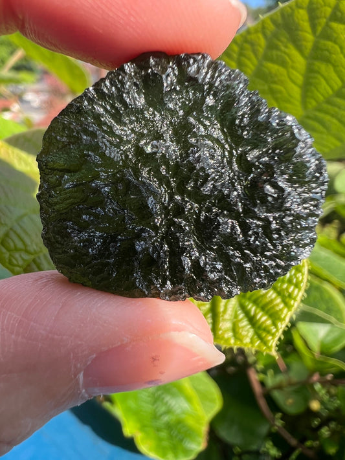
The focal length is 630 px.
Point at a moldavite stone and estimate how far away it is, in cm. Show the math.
Position in the image: (177, 183)
Edge pixels: (41, 173), (323, 193)
Span in the image = sqrt((323 - 41)**2 + (193 - 173)**2) = 283 px
Real span ~ 3.8 cm
Depth = focal length * real span / span in the image = 630 * 3.8 / 283 = 8.5 cm
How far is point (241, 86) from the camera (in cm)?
8.6
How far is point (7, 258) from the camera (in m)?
0.10
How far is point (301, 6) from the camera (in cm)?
9.0
